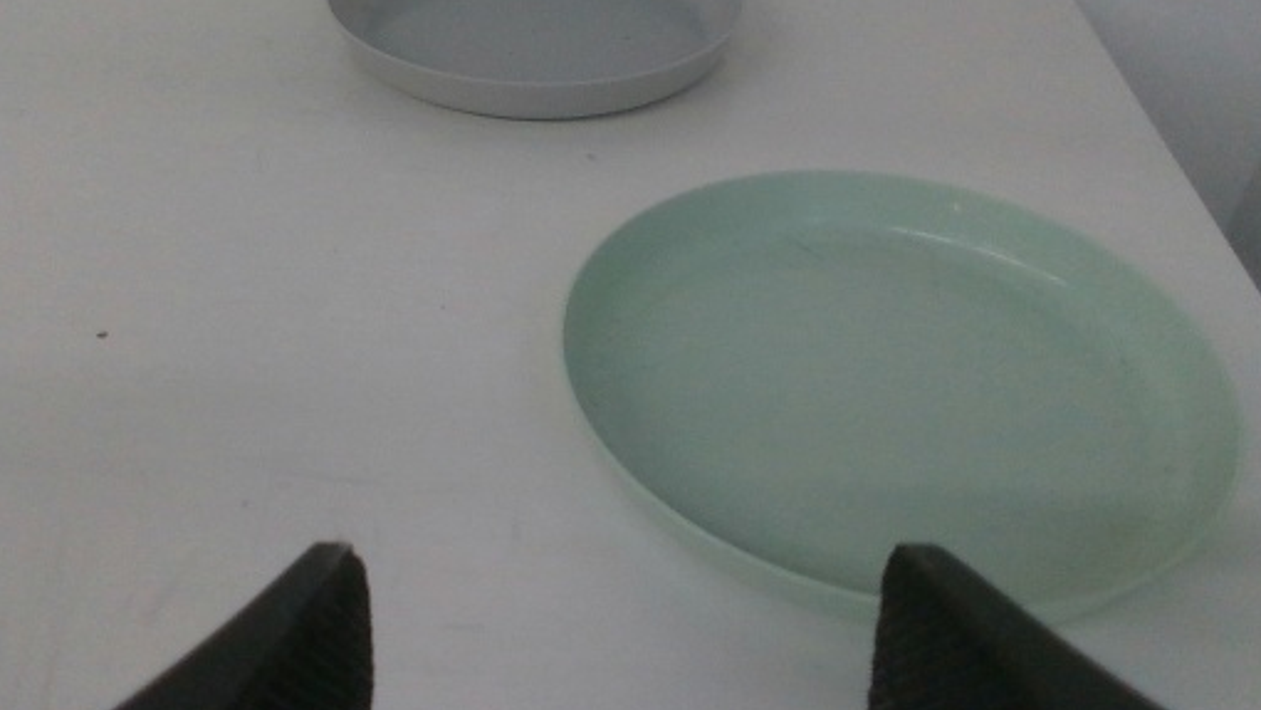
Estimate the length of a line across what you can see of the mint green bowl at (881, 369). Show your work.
True size ≈ 18.7 cm
Opposite edges: (572, 384), (1235, 402)
Size in pixels = √((1235 − 572)² + (402 − 384)²) = 663 px
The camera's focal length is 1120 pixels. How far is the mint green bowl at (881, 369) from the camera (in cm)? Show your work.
Depth = focal length × true size ÷ size in pixels = 1120 × 18.7 ÷ 663 = 31.6 cm
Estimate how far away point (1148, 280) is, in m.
0.36
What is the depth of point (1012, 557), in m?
0.29
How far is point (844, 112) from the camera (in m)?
0.47
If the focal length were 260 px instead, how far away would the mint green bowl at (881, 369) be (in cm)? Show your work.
Depth = focal length × true size ÷ size in pixels = 260 × 18.7 ÷ 663 = 7.3 cm
